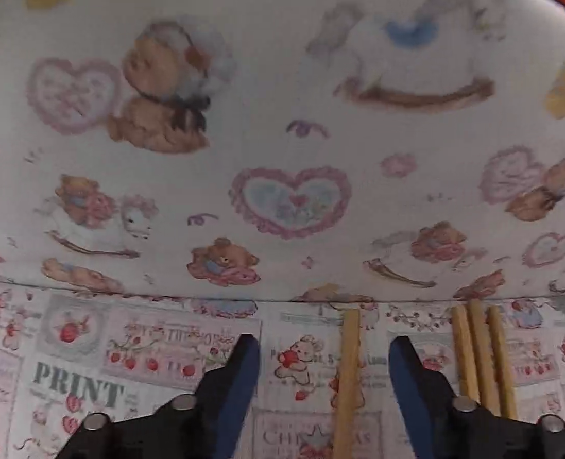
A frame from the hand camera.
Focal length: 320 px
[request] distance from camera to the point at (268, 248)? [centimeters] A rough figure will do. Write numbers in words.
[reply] Eleven centimetres
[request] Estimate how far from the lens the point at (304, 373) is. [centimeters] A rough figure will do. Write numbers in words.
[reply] Twelve centimetres
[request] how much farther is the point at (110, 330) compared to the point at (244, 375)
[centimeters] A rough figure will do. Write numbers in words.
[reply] Four centimetres
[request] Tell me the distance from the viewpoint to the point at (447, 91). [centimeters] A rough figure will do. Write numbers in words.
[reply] Six centimetres
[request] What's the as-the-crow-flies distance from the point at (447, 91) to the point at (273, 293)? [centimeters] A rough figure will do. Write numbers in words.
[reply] Eleven centimetres
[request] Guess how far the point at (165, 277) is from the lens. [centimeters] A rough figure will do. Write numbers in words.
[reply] Thirteen centimetres
